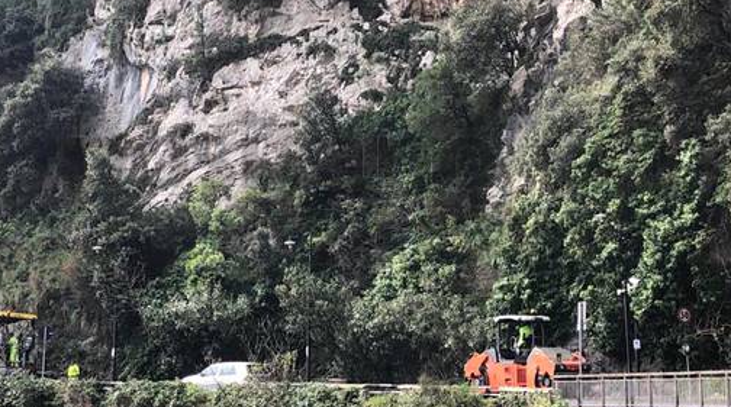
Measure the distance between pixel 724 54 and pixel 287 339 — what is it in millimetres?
17461

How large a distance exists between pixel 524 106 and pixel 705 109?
927 centimetres

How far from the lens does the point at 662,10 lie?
2568 centimetres

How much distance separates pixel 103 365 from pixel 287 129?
44.0 ft

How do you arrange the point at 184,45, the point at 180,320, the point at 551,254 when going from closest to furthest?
the point at 551,254
the point at 180,320
the point at 184,45

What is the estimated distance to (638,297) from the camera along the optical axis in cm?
2469

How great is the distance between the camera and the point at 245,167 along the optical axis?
43110 millimetres

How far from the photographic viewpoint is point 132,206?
41.4 m

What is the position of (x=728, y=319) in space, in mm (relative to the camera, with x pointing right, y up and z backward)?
(9362, -2990, -24016)

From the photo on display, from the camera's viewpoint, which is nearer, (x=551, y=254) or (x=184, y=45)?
(x=551, y=254)

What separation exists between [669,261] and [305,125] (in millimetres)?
19424

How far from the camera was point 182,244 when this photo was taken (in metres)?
40.4

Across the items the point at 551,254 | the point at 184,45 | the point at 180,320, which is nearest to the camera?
the point at 551,254

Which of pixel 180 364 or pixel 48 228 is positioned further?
pixel 48 228

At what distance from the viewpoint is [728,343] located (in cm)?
2322

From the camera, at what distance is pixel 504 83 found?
115 ft

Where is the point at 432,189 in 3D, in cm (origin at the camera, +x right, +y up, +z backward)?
(258, 56, -3550)

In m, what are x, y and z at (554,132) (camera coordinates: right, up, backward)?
(5.91, 2.22, -29.01)

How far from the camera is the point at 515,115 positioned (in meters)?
34.6

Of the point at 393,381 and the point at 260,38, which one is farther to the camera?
the point at 260,38

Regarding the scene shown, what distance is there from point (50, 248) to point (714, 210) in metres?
32.5

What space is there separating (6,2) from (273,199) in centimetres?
3301

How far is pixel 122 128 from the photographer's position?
5121 centimetres
